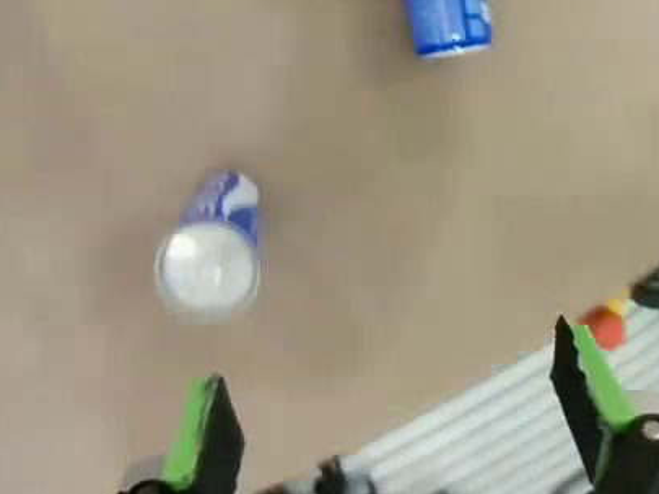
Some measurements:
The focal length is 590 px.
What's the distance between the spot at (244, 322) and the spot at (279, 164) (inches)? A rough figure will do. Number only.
5
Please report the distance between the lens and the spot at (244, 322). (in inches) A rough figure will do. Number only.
17
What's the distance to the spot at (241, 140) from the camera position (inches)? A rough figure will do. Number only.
16
